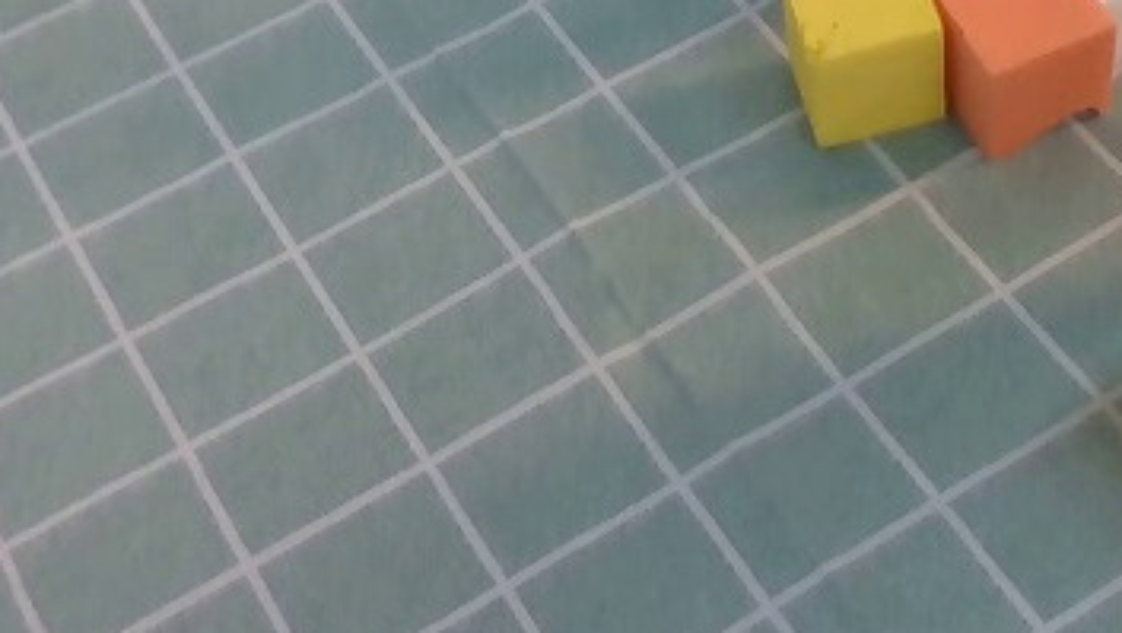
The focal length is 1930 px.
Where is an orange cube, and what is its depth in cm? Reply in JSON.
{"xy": [1031, 42], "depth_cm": 48.6}
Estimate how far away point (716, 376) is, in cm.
48.0
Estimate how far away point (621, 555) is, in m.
0.45
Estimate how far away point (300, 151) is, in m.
0.53
